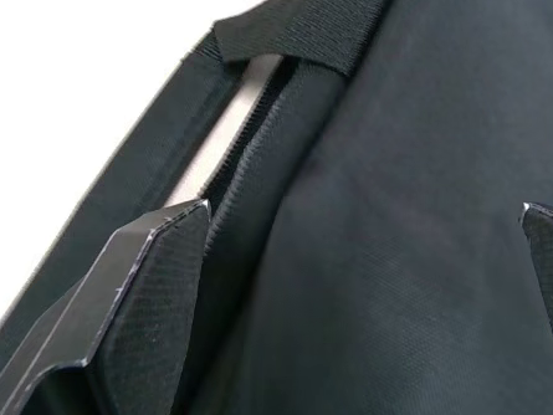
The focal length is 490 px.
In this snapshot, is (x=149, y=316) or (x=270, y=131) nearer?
(x=149, y=316)

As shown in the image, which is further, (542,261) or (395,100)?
(395,100)

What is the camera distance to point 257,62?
138 mm

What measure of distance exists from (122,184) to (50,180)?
0.024m

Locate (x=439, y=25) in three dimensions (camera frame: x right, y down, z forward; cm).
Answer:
(5.1, -5.8, 14.6)

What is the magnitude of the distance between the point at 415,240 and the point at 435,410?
0.137 feet

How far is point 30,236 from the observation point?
13.1 cm

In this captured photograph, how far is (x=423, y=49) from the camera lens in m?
0.143

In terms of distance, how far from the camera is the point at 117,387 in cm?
6.6

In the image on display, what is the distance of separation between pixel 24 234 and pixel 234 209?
0.056 m

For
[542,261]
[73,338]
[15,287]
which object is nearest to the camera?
[73,338]

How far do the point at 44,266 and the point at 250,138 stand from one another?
0.059 m

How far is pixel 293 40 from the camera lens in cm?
13.1

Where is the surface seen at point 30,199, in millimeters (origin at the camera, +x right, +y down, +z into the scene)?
(-64, -2, 134)

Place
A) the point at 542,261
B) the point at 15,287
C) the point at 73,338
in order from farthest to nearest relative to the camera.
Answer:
1. the point at 15,287
2. the point at 542,261
3. the point at 73,338

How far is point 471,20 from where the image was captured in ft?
0.496

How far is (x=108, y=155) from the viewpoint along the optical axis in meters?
0.140

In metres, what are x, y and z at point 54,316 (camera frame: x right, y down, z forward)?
(-0.029, 0.014, 0.067)

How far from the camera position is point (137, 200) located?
4.98 inches

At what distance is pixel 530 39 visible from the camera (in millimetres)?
159

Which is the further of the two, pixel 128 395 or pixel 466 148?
pixel 466 148

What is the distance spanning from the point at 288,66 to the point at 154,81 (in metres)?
0.045

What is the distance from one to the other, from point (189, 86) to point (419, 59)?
0.069 metres
